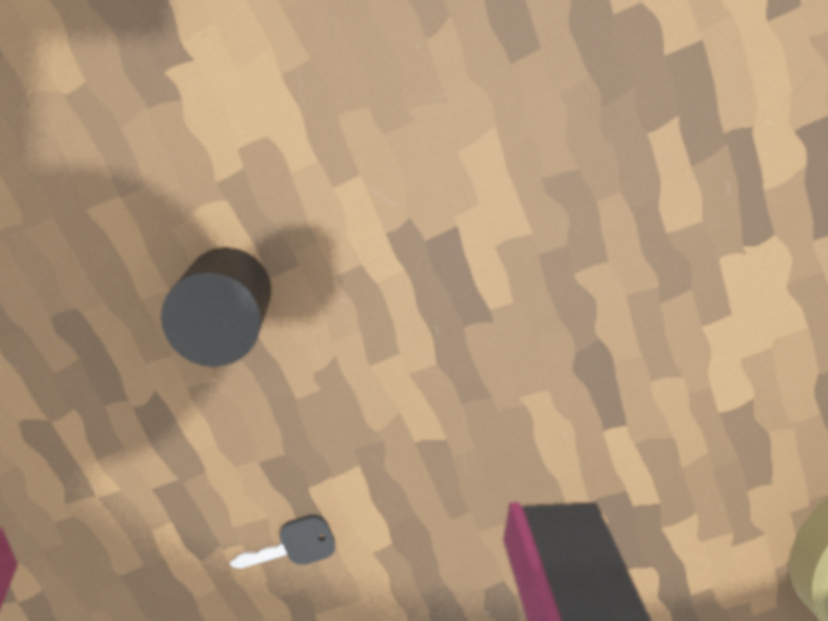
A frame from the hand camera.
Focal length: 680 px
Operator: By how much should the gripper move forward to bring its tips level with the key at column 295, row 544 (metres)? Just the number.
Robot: 0.142
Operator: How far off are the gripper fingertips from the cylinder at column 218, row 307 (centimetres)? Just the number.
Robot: 15.1
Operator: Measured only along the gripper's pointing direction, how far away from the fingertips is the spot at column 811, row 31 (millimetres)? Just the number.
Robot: 190
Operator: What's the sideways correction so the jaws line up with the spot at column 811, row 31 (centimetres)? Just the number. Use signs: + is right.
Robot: +19.7
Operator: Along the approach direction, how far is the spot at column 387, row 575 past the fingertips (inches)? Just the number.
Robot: 5.4
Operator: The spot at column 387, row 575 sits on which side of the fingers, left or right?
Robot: right
